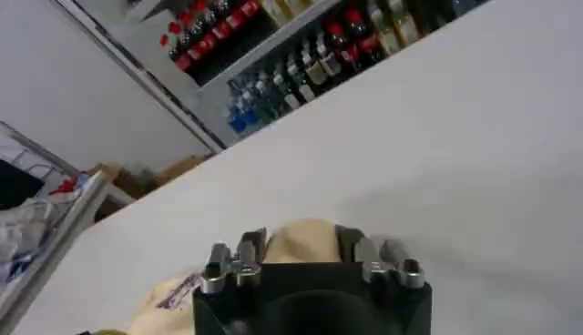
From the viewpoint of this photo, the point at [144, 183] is 260.2 centimeters away.
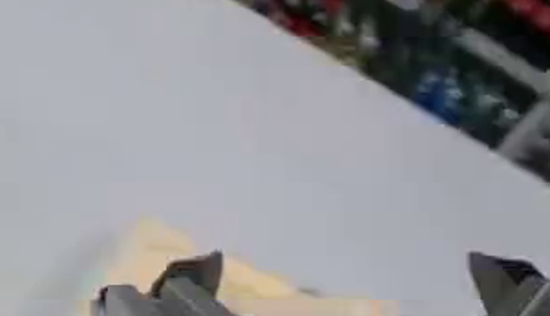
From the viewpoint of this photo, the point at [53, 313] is 26.9 centimeters away.
